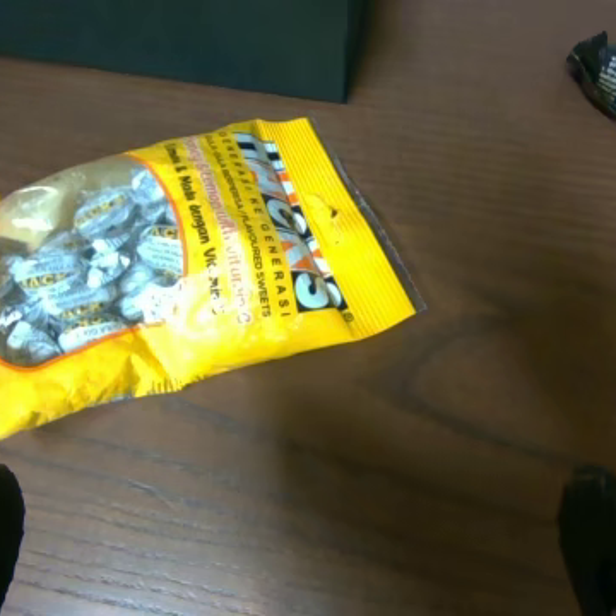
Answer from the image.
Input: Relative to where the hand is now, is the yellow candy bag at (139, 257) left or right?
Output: Looks like left.
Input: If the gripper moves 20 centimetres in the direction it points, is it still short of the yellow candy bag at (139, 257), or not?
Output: no
